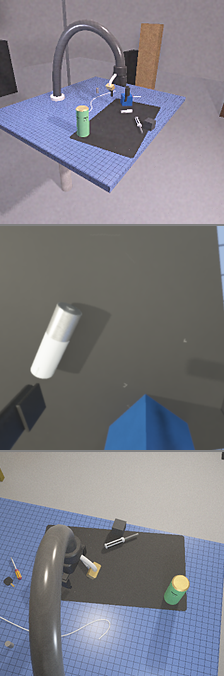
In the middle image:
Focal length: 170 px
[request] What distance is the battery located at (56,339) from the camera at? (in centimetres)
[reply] 13.9 centimeters
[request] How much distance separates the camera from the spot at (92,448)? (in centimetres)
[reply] 20.8 centimeters
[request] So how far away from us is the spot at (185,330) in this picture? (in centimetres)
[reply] 13.6 centimeters
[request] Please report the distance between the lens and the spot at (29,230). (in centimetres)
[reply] 13.2 centimeters
